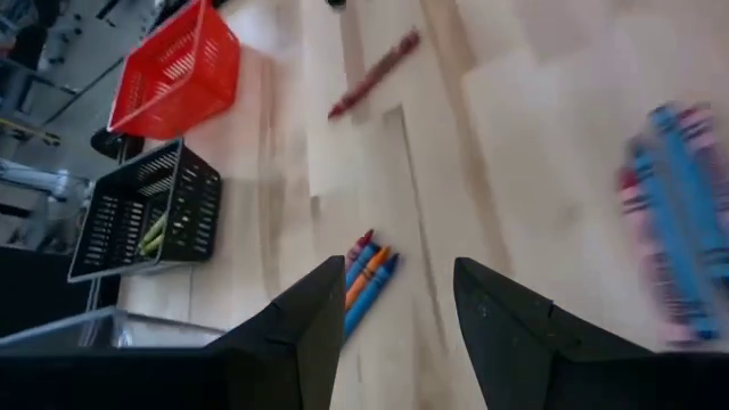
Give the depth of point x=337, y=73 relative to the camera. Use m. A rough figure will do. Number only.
0.31
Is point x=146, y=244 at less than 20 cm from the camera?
Nope.
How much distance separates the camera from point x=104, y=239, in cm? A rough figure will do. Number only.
38
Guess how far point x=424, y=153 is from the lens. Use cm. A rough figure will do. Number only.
24
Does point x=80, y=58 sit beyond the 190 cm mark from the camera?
Yep.
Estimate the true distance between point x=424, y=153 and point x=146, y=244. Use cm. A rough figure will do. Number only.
31
